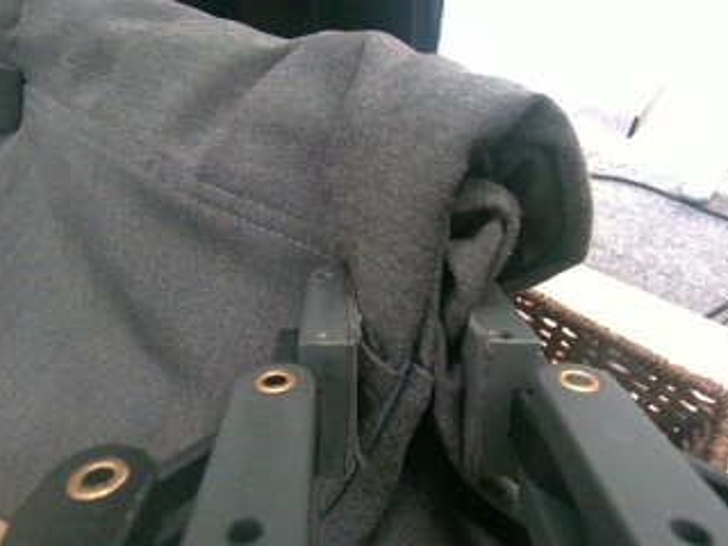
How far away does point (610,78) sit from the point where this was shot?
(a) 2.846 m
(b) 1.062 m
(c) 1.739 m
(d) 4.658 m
c
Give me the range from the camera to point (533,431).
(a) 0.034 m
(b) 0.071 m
b
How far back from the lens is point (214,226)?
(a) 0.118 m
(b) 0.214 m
a
